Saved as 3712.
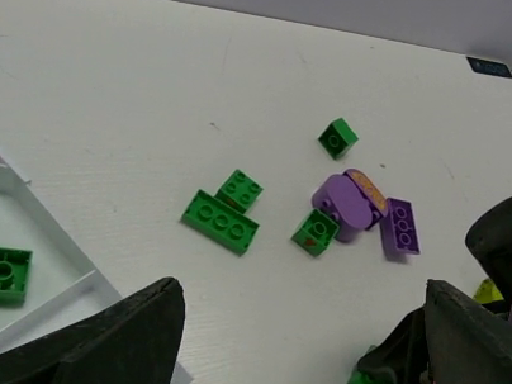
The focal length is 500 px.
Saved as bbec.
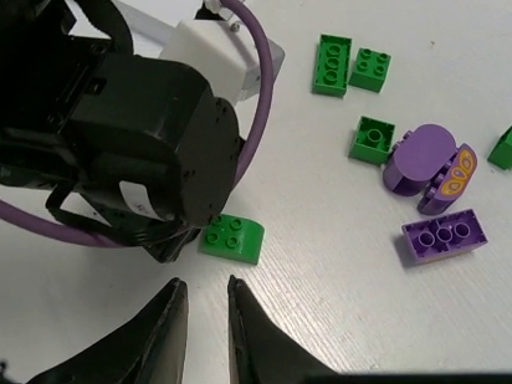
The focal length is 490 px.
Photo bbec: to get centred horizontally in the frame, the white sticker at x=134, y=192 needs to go right.
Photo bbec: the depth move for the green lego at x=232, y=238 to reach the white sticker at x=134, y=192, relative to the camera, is closer
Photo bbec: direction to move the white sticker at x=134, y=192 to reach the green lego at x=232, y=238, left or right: right
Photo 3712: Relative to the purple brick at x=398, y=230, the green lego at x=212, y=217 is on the left in the image.
